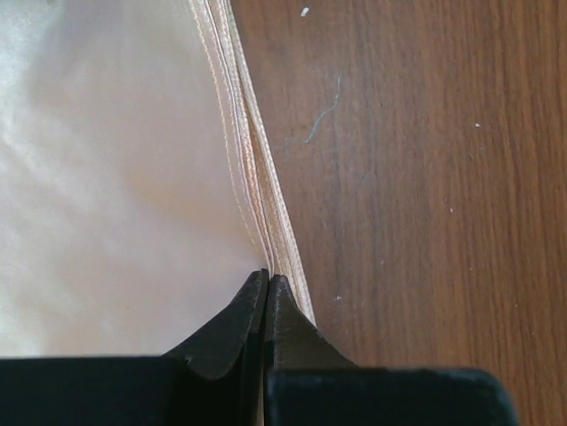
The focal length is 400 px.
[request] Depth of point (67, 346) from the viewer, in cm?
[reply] 19.5 centimetres
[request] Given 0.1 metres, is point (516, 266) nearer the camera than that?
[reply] no
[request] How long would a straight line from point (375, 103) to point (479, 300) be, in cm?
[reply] 12.3 centimetres
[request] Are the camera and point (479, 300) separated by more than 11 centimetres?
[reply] yes
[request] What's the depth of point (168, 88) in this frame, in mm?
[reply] 195 millimetres
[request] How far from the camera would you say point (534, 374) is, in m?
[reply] 0.222 metres
